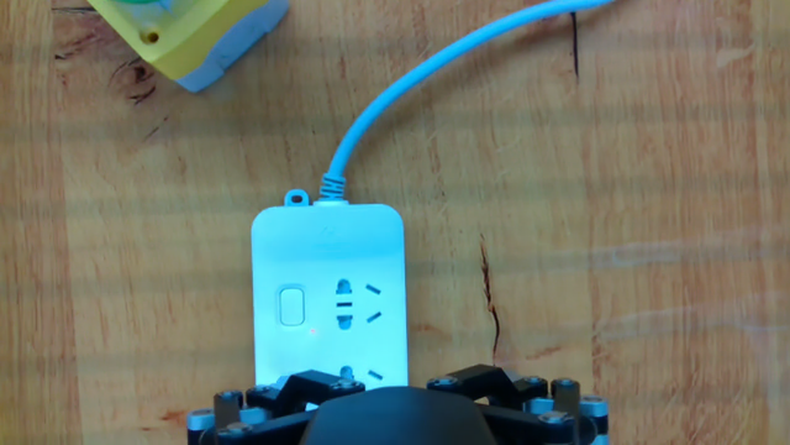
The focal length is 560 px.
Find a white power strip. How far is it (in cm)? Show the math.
Pixel: (327, 245)
Edge pixels: (253, 292), (403, 287)
Span in pixels = sqrt((403 - 253)^2 + (292 - 287)^2) = 150 px
Actual span ≈ 7.2 cm
Depth = focal length * actual span / span in pixels = 560 * 7.2 / 150 = 26.9 cm
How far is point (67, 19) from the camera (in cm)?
28.5
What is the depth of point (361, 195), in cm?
30.1
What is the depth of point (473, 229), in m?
0.307
